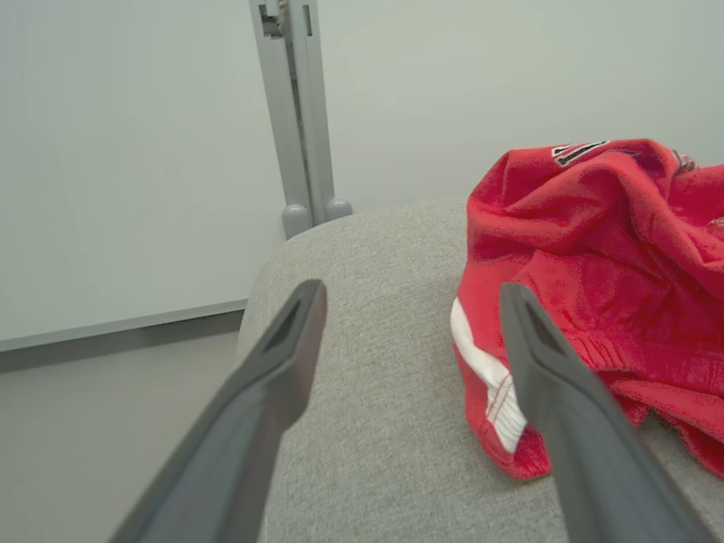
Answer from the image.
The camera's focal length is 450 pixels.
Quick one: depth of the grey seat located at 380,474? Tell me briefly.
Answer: The distance from the camera to the grey seat located at 380,474 is 0.197 metres.
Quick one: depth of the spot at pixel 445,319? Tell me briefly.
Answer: The distance from the camera to the spot at pixel 445,319 is 0.262 metres.
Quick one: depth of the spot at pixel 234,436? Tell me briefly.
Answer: The distance from the camera to the spot at pixel 234,436 is 0.073 metres.
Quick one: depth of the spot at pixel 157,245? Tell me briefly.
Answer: The distance from the camera to the spot at pixel 157,245 is 0.676 metres.
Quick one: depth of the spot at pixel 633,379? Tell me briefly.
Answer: The distance from the camera to the spot at pixel 633,379 is 0.175 metres.
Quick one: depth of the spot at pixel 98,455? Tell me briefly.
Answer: The distance from the camera to the spot at pixel 98,455 is 0.627 metres.
